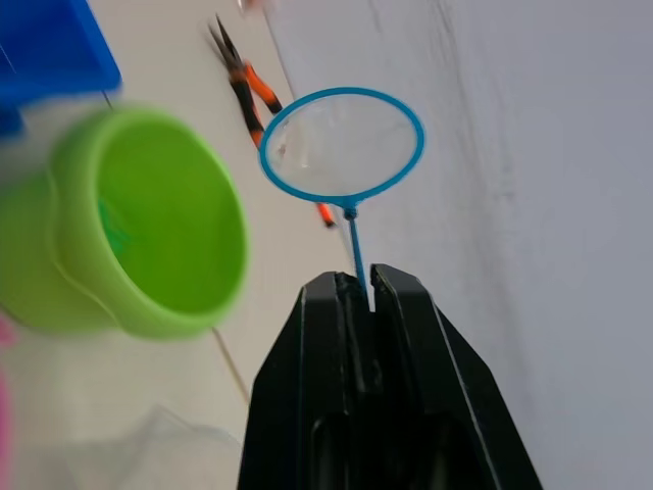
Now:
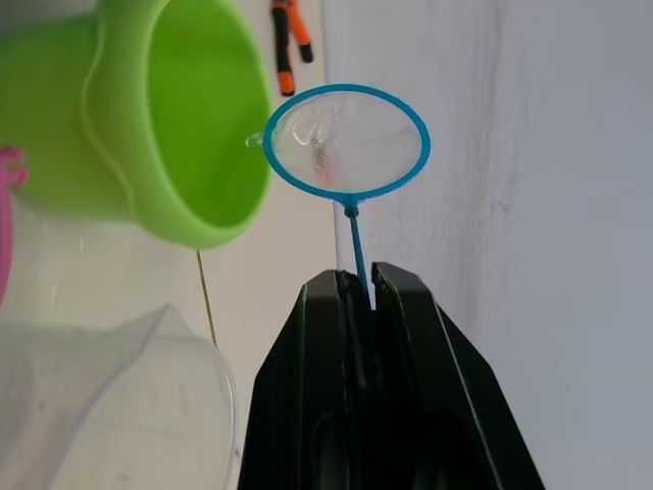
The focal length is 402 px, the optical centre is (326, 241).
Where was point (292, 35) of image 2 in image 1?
[256, 96]
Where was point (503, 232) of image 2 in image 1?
[513, 219]
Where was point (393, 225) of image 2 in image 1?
[404, 240]
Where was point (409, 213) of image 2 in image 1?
[416, 226]
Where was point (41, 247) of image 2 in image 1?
[60, 356]
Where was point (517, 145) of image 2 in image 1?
[501, 133]
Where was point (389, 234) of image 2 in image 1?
[402, 250]
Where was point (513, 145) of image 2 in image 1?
[497, 134]
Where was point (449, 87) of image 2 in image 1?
[418, 98]
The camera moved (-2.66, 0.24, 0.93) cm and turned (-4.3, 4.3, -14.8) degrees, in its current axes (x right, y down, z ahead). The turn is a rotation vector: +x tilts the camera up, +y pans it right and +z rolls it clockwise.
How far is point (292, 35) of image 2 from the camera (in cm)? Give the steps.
Same point in image 1: (256, 96)
Lens distortion: small
With the camera's turn undone = (256, 96) rotated by (4.3, -4.3, 14.8) degrees = (267, 41)
Shift in x = 267 − 292 = -25 px
Pixels from centre = 267 − 326 = -59 px
Depth = (focal length × move right − pixels from centre × move ahead) / shift = (402 × (-2.66) − (-59) × 0.93) / (-25) = (-1069.32 − (-54.87)) / (-25) = -1014.45 / (-25) = 40.6 cm
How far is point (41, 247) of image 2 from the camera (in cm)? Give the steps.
Same point in image 1: (60, 356)
Lens distortion: small
With the camera's turn undone = (60, 356) rotated by (4.3, -4.3, 14.8) degrees = (0, 252)
Shift in x = 0 − 41 = -41 px
Pixels from centre = 0 − 326 = -326 px
Depth = (focal length × move right − pixels from centre × move ahead) / shift = (402 × (-2.66) − (-326) × 0.93) / (-41) = (-1069.32 − (-303.18)) / (-41) = -766.14 / (-41) = 18.7 cm
